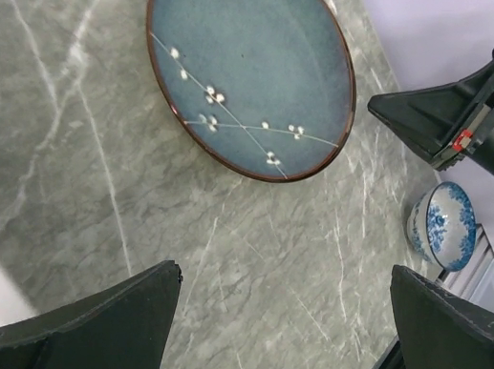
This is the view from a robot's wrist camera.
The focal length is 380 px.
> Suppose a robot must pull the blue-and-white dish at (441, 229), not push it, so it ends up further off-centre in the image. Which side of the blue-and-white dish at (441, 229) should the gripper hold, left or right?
right
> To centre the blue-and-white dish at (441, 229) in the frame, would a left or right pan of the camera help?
right
